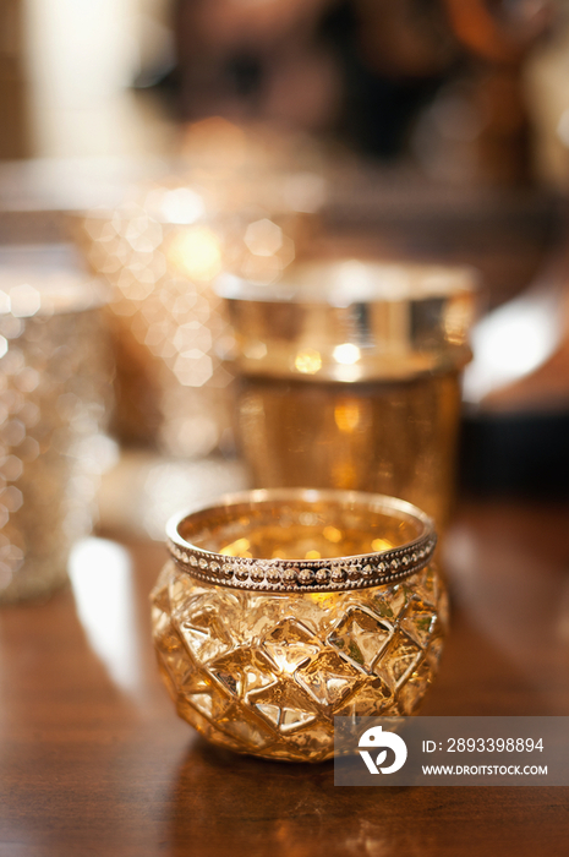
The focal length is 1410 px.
the beaded silver rim depth value - 0.367 m
the point at 342,697 camera depth - 0.372 m
sensor-to-point at 370,365 distance - 0.489 m
distance camera to the point at 379,651 - 0.375 m
lens-to-point at 39,671 distance - 0.460 m
